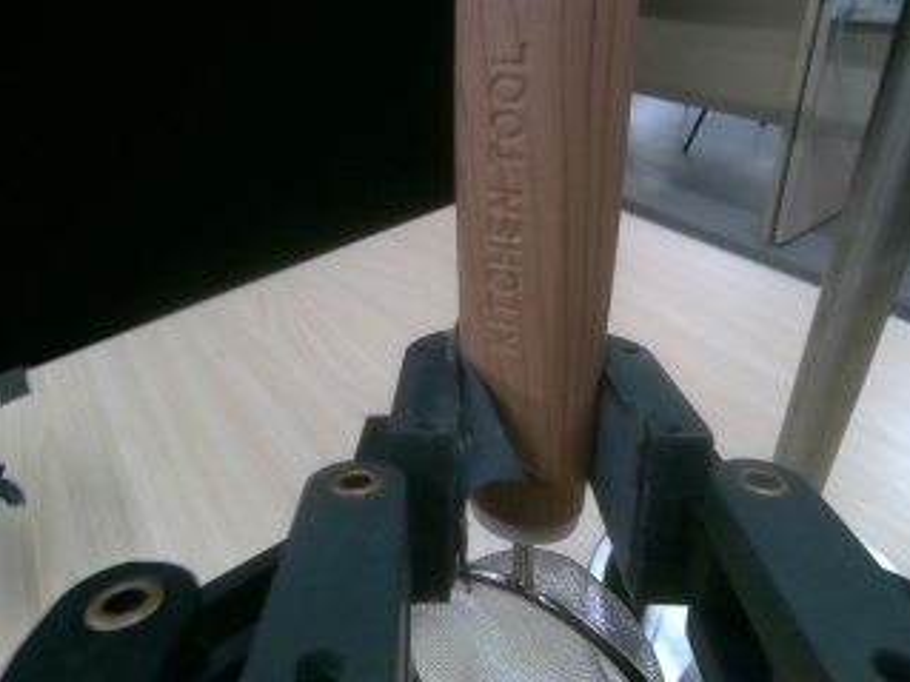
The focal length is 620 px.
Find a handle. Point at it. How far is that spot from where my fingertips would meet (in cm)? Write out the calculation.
Where the fingertips would meet: at (513, 375), depth ≈ 11.2 cm
Handle: at (543, 47), depth ≈ 6.8 cm
Forward = object depth - fingertip depth = 6.8 - 11.2 = -4.4 cm
Right of the fingertips ≈ 0.0 cm
Down from the fingertips ≈ -3.9 cm
Straight-line distance = √(forward² + right² + down²) = √((-4.4)² + 0.0² + (-3.9)²) = 5.9 cm
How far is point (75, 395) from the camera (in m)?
0.46
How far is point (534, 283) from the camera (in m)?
0.08
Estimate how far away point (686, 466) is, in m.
0.07
